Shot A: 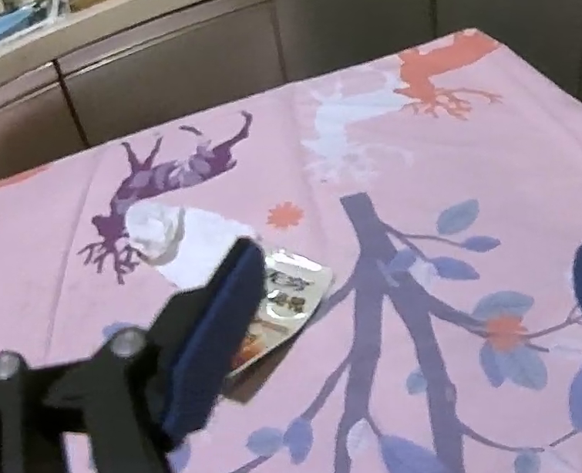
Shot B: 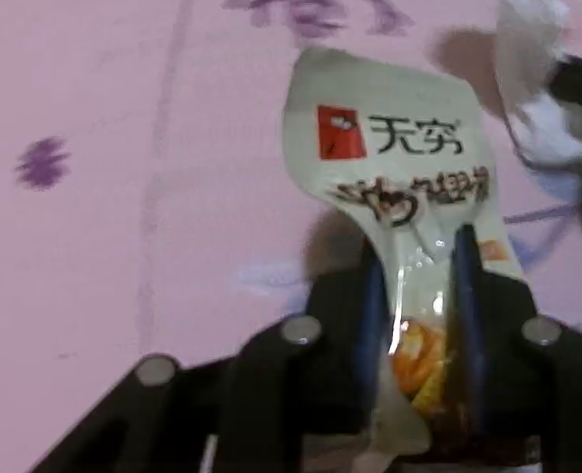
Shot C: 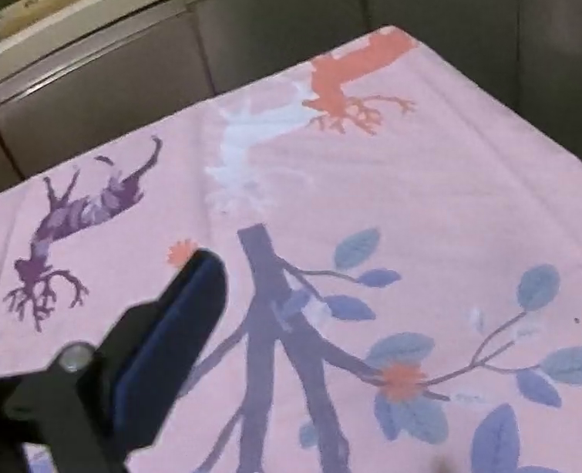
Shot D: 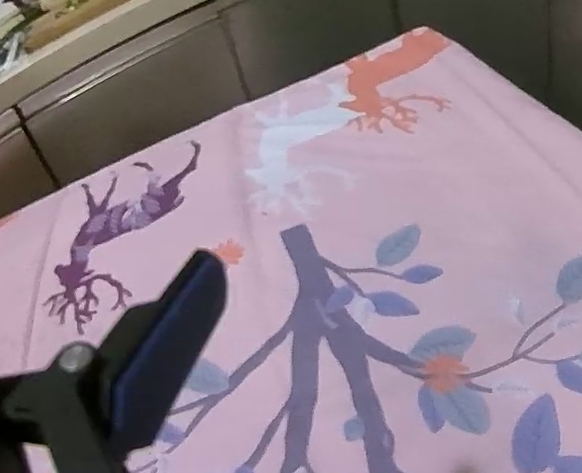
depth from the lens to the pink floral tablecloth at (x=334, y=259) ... 35.9 cm
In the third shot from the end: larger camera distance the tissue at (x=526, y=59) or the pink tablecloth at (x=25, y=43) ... the pink tablecloth
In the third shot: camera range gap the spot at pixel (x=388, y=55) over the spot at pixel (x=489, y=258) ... 20.2 cm
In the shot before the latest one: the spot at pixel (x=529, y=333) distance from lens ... 26.6 cm
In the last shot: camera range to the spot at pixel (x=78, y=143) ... 71.3 cm
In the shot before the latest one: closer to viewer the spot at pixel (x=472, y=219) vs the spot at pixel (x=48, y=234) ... the spot at pixel (x=472, y=219)
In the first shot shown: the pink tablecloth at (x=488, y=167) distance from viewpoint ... 38.4 cm
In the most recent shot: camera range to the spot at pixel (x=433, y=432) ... 25.3 cm
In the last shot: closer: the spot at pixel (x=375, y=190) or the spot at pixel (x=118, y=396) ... the spot at pixel (x=118, y=396)
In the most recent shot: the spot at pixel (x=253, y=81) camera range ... 82.4 cm
